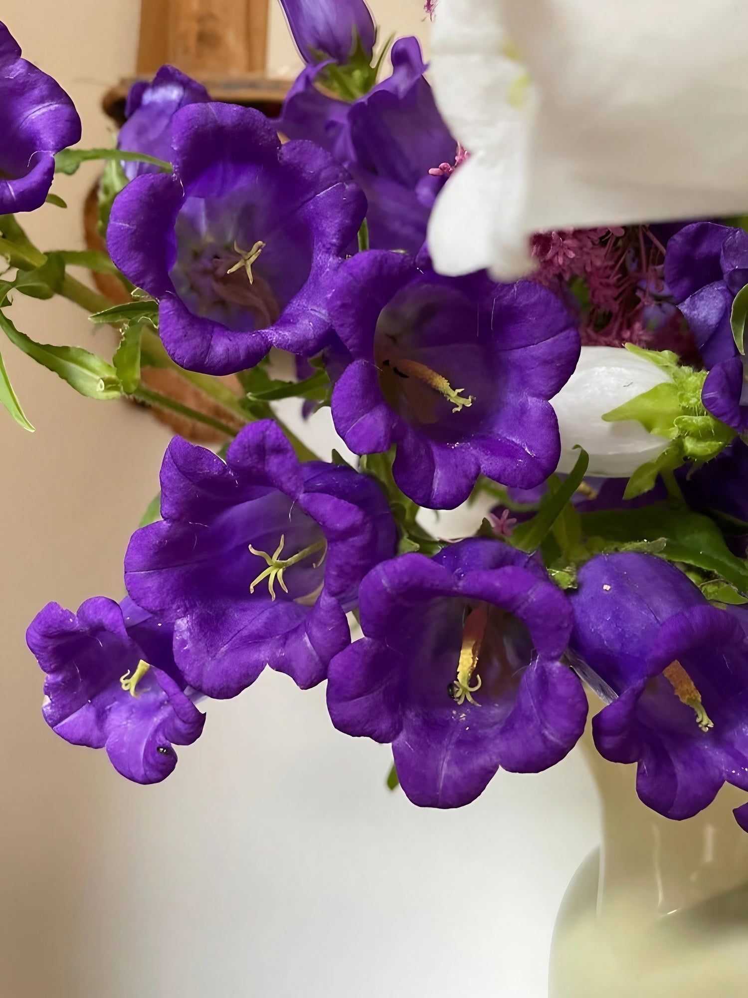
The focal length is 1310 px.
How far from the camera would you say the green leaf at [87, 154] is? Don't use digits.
Eleven inches.
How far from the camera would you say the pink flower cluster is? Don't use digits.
Eleven inches.
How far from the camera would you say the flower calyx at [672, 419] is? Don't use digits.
Ten inches.
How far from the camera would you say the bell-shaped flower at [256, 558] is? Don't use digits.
Eleven inches.
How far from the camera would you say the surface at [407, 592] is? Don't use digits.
Nine inches.
